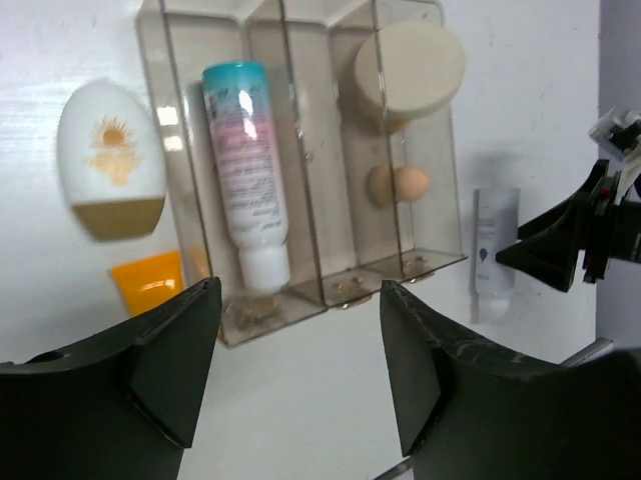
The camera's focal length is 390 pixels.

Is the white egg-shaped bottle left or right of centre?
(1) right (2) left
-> (2)
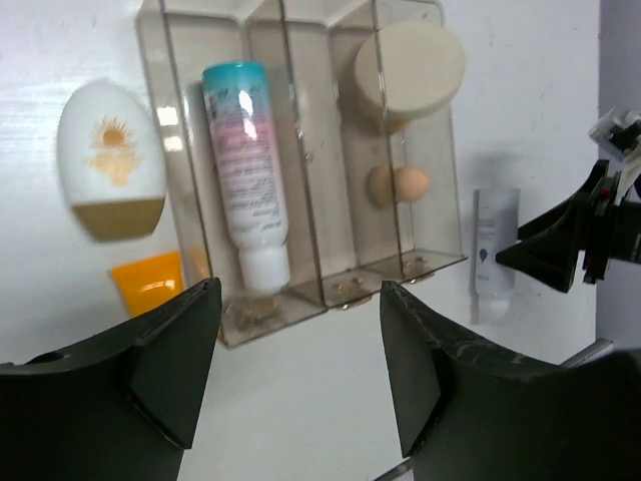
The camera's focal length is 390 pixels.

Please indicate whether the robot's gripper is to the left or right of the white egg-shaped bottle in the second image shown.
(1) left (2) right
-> (2)
